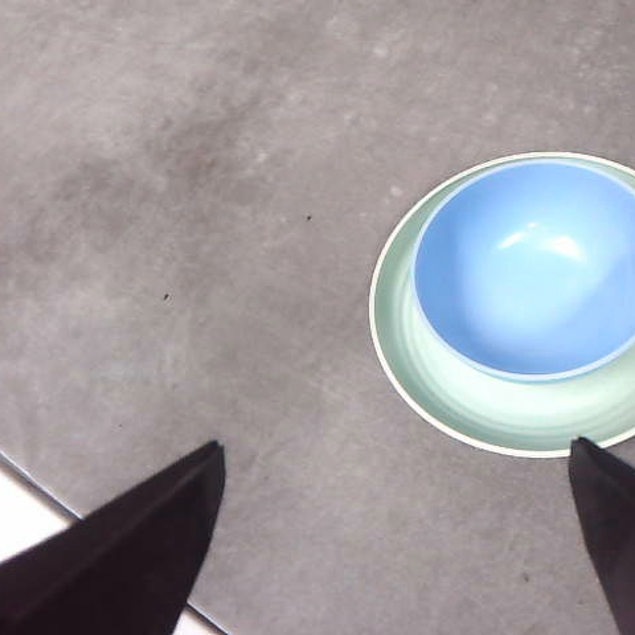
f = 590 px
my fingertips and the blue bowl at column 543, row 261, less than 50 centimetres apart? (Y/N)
Y
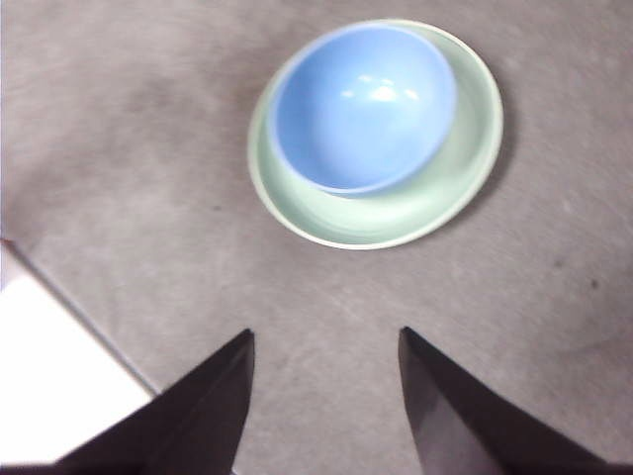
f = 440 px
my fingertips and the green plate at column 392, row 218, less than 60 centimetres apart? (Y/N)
Y
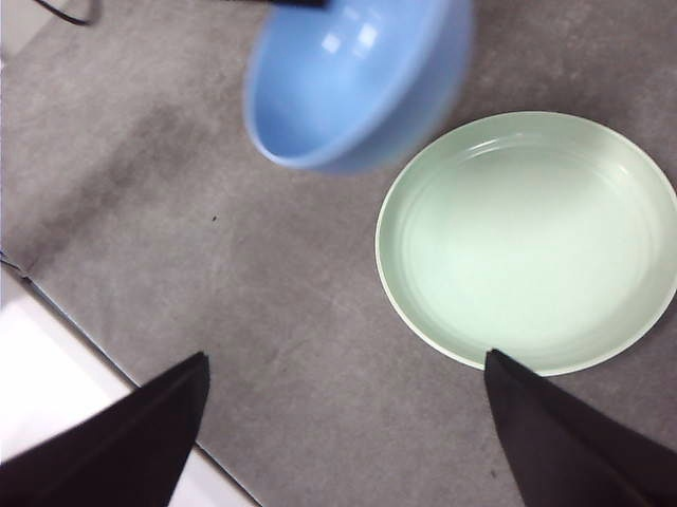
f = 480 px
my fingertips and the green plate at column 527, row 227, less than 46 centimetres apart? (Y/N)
Y
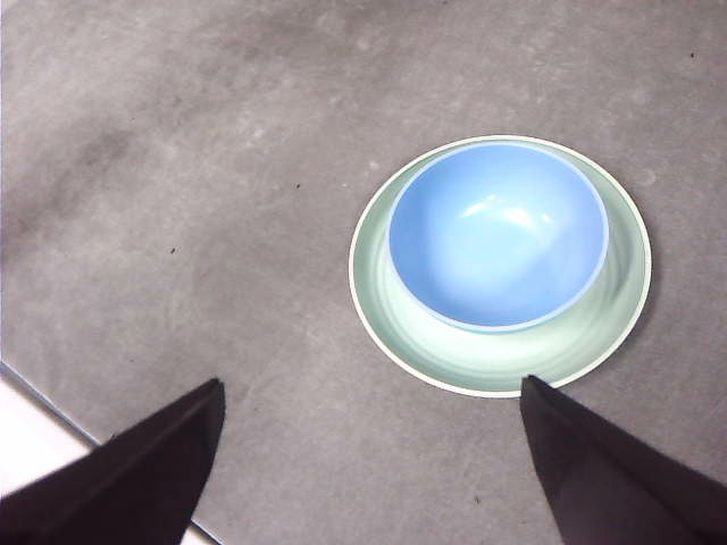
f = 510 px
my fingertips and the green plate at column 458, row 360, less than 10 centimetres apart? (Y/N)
N
